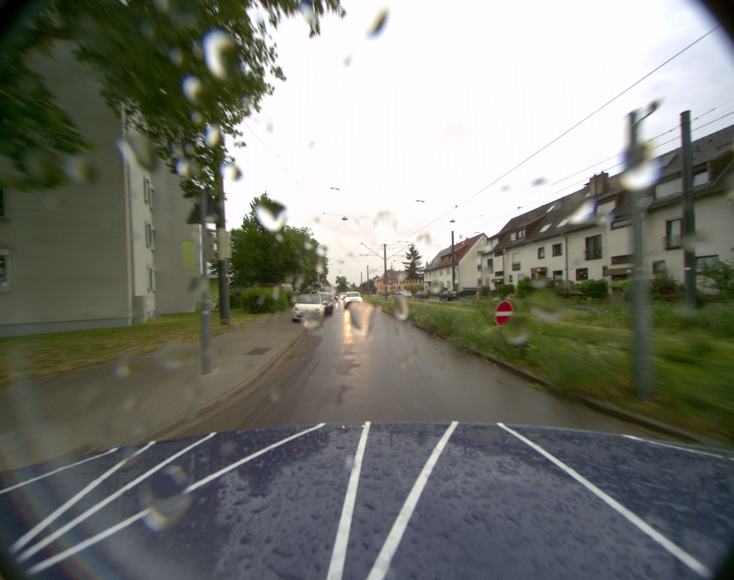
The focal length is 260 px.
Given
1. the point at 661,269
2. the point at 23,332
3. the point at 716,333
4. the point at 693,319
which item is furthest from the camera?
the point at 661,269

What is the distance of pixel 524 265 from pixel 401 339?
2943 centimetres

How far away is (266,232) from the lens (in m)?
25.5

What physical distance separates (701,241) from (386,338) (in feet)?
71.6

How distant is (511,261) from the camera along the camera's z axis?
33.8 meters

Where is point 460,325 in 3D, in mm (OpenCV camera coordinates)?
(2575, 907, 7241)

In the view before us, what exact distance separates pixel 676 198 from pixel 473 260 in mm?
31599

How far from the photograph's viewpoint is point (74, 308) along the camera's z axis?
1054cm

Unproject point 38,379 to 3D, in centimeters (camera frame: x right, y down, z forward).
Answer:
(-638, 167, 499)

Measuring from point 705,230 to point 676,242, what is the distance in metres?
1.71

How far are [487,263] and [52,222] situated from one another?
42483 mm

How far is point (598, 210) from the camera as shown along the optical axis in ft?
74.5

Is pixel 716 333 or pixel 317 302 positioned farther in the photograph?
pixel 317 302

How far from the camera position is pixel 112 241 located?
11168 millimetres

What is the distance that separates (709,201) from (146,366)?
2849 cm

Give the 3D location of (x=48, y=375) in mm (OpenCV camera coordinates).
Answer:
(-6388, 1644, 5145)

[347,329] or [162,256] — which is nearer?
[347,329]

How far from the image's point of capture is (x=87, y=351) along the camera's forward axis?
690 centimetres

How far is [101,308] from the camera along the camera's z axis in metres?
11.0

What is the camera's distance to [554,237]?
27.0 meters

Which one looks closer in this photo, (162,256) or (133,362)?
(133,362)

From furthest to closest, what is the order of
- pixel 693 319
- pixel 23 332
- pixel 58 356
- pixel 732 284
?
pixel 732 284
pixel 23 332
pixel 693 319
pixel 58 356

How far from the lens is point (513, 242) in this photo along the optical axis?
34.0 meters
